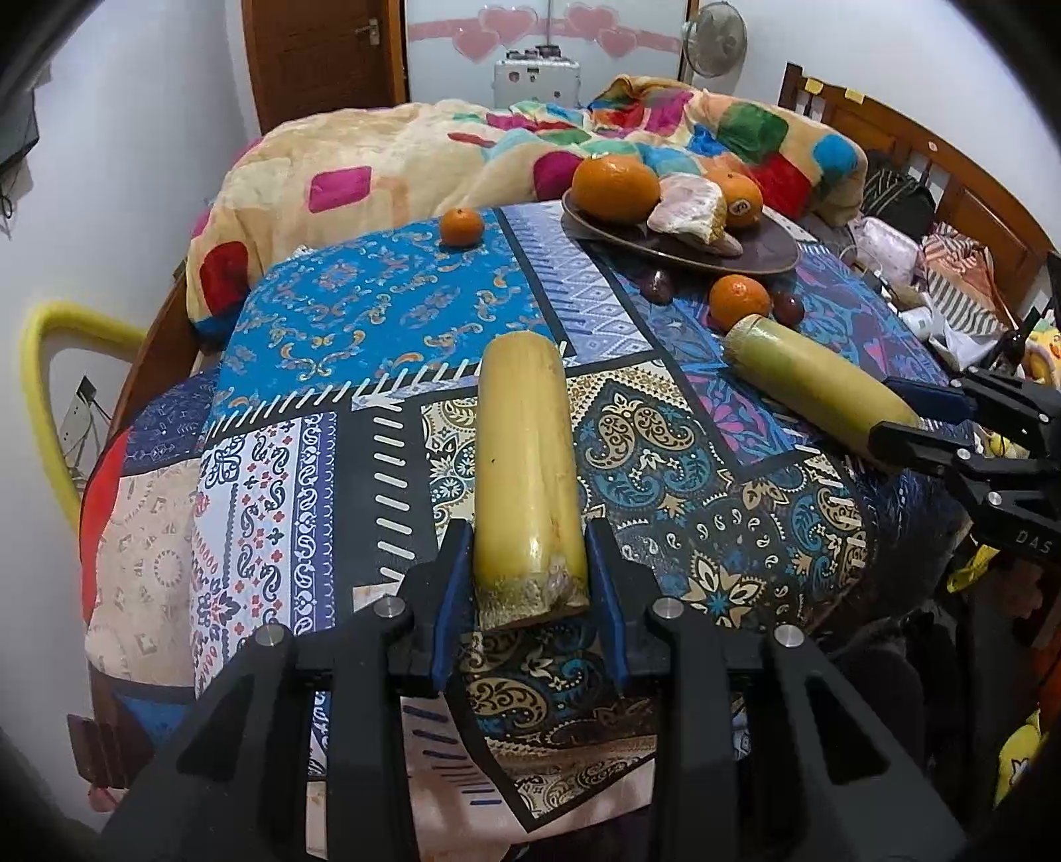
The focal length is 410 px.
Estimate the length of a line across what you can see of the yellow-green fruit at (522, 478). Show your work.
Actual span ≈ 3.1 cm
Opposite edges: (475, 484), (576, 473)
Apparent span = √((576 − 475)² + (484 − 473)²) = 102 px
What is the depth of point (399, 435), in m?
0.169
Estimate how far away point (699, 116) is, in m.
0.637
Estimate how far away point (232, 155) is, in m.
1.450
